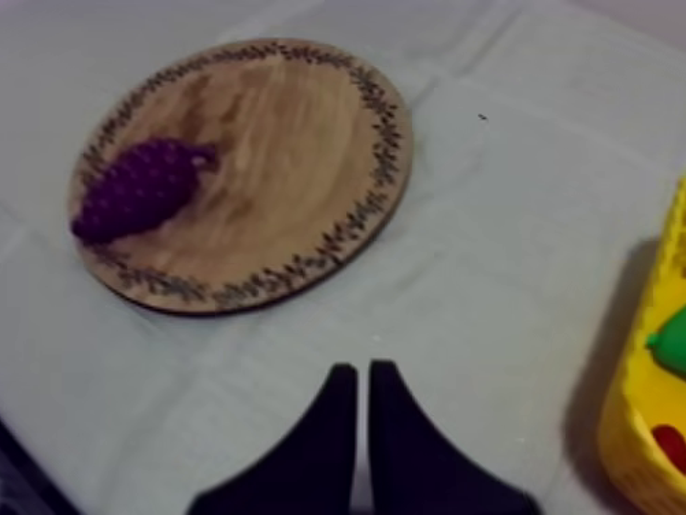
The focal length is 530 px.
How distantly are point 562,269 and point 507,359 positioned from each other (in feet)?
0.276

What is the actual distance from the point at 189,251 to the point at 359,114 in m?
0.185

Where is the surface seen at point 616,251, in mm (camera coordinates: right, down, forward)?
(209, -5, 369)

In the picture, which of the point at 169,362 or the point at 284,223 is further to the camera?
the point at 284,223

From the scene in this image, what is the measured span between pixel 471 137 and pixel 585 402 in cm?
23.9

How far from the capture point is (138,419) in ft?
1.092

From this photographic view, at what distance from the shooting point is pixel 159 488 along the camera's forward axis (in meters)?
0.308

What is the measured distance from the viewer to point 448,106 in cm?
46.0

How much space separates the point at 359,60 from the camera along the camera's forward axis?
48.4 cm

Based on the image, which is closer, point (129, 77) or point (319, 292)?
point (319, 292)

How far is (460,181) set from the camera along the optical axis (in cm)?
41.3

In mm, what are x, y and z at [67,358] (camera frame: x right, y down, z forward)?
(-210, 75, 361)

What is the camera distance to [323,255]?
1.231 feet

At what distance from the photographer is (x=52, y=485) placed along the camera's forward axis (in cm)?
31.0

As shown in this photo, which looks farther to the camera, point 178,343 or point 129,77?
point 129,77

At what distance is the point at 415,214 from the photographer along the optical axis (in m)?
0.400

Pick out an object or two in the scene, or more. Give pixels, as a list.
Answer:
- small red fruit (672, 451)

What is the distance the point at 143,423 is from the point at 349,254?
0.189m
